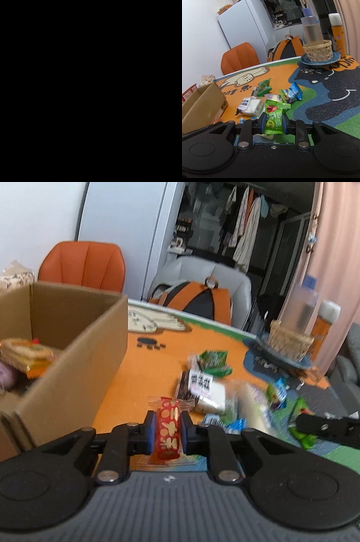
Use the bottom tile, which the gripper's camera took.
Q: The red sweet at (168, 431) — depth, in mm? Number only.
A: 129
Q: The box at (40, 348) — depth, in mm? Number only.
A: 178
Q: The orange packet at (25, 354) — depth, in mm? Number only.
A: 162
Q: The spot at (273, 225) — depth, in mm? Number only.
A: 2482
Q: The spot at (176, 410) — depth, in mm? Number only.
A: 142
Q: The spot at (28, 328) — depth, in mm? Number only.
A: 241
